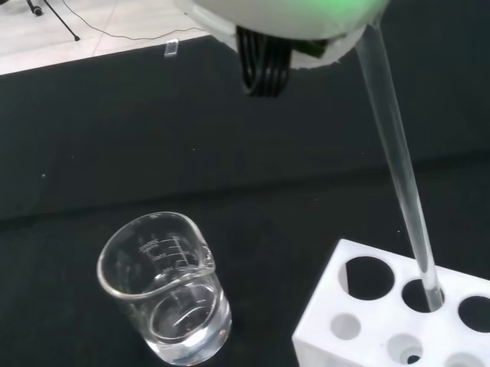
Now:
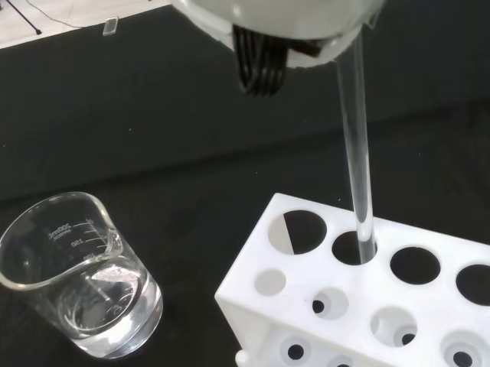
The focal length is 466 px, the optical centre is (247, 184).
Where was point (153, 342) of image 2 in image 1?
[223, 354]
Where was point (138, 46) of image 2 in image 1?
[198, 69]
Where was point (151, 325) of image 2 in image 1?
[221, 337]
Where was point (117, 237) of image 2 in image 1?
[209, 255]
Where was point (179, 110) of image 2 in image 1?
[240, 134]
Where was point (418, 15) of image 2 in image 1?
[473, 57]
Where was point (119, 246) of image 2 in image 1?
[212, 264]
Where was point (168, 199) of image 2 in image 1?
[233, 218]
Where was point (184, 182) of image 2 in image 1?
[247, 203]
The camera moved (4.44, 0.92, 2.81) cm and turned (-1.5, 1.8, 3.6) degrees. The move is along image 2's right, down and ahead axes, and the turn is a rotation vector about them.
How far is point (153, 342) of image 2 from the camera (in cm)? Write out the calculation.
Match in image 1: (223, 354)
Lens distortion: small
Without the rotation = (223, 354) rotated by (1.5, -1.8, -3.6) degrees = (219, 342)
Parallax in x = 219 - 153 = 66 px
Pixels from centre = 219 - 247 = -28 px
Depth = (focal length · move right - pixels from centre · move ahead) / parallax = (466 · 4.44 - (-28) · 2.81) / 66 = (2069.04 - (-78.68)) / 66 = 2147.72 / 66 = 32.5 cm
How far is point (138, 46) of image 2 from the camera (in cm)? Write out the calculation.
Match in image 1: (198, 69)
Lens distortion: small
Without the rotation = (198, 69) rotated by (1.5, -1.8, -3.6) degrees = (175, 59)
Parallax in x = 175 - 138 = 37 px
Pixels from centre = 175 - 247 = -72 px
Depth = (focal length · move right - pixels from centre · move ahead) / parallax = (466 · 4.44 - (-72) · 2.81) / 37 = (2069.04 - (-202.32)) / 37 = 2271.36 / 37 = 61.4 cm
